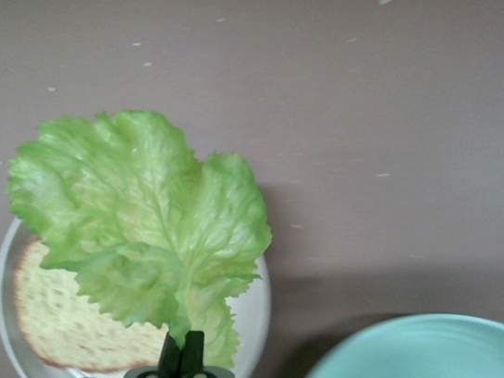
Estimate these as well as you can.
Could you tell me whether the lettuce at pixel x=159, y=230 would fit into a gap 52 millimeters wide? no
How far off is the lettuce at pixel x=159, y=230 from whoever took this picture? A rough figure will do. 14 centimeters
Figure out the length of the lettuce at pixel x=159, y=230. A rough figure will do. 11 centimeters
